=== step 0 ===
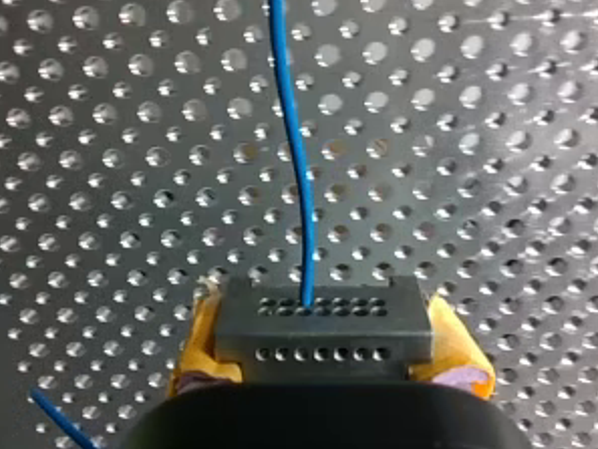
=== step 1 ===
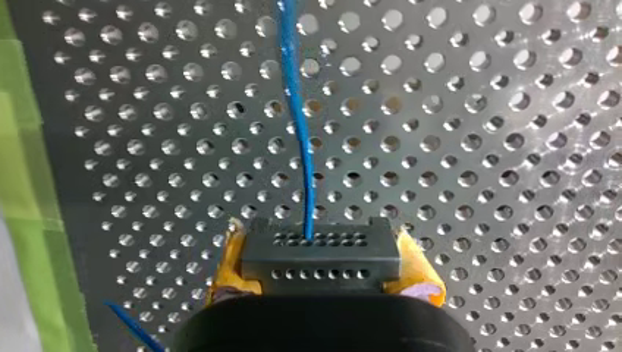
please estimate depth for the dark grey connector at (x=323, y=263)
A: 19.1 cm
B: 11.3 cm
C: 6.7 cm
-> B: 11.3 cm
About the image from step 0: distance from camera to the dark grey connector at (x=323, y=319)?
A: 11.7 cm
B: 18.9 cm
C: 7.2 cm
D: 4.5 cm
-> A: 11.7 cm
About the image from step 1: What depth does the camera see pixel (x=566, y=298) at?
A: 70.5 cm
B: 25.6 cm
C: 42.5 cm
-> B: 25.6 cm
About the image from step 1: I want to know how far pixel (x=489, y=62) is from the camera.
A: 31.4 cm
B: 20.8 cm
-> B: 20.8 cm
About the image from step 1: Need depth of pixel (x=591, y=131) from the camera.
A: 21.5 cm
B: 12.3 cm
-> A: 21.5 cm
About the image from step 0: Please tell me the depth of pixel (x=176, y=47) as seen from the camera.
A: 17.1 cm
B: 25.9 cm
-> B: 25.9 cm
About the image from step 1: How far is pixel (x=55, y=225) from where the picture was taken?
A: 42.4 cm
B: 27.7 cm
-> B: 27.7 cm
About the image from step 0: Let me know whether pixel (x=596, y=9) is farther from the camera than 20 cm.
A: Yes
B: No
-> A: Yes
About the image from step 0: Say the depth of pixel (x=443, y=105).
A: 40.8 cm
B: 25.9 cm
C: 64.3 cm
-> B: 25.9 cm
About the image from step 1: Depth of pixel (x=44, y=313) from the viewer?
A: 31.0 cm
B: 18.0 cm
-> A: 31.0 cm
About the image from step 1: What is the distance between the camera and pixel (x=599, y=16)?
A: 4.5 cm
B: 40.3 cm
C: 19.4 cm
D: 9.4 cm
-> C: 19.4 cm
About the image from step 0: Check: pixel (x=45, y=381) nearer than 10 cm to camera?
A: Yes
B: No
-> B: No
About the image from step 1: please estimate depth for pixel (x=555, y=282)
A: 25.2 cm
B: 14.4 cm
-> A: 25.2 cm
